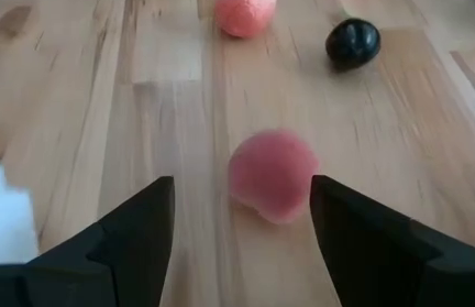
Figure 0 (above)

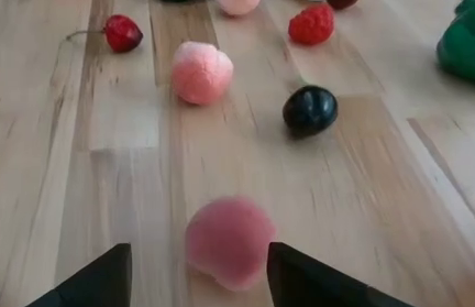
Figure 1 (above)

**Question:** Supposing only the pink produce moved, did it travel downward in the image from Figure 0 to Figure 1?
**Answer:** Yes

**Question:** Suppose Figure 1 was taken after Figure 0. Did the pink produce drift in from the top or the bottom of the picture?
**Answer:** The top

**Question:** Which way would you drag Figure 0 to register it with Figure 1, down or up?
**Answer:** Down

